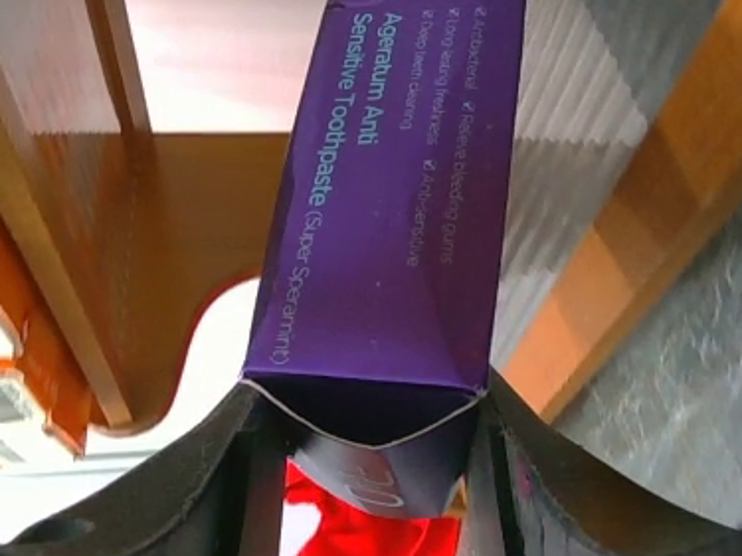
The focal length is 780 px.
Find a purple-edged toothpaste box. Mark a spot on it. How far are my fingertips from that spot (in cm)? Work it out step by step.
Where the fingertips would meet: at (378, 375), depth ≈ 14.9 cm
Purple-edged toothpaste box: at (372, 329), depth ≈ 11.6 cm
Forward = object depth - fingertip depth = 11.6 - 14.9 = -3.3 cm
Right of the fingertips ≈ 0.0 cm
Down from the fingertips ≈ -1.1 cm
Straight-line distance = sqrt(forward^2 + right^2 + down^2) = sqrt((-3.3)^2 + 0.0^2 + (-1.1)^2) = 3.5 cm
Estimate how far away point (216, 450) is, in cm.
9.7
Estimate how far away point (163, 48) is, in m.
0.410
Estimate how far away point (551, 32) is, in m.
0.249
